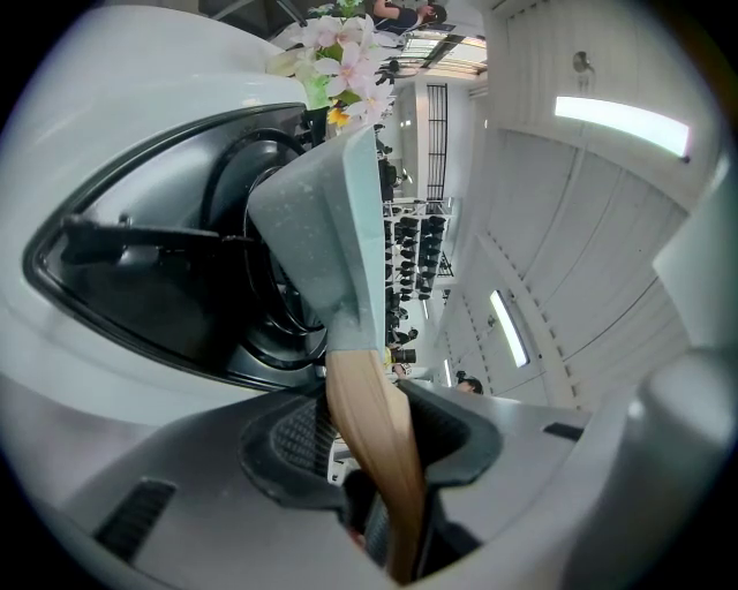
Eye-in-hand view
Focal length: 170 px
> Tell me how far into the scene the spot at 447,281 sits, measured from the camera. A rough figure will do.
3.9 m
> Which of these two is further from the camera: the spot at 509,193, the spot at 480,270?
the spot at 480,270
> Looking at this photo, would you say the spot at 412,282 is nearer to the camera than the spot at 426,248?
no
> How much distance separates the camera from the spot at 418,226? A rough figure will do.
2.4 m
> Between the spot at 412,282 and the spot at 497,187, how far is it? A rough figure will do.
2.3 m
> Find the distance between the spot at 497,187 and the camera. A rough figure will do.
2.2 m
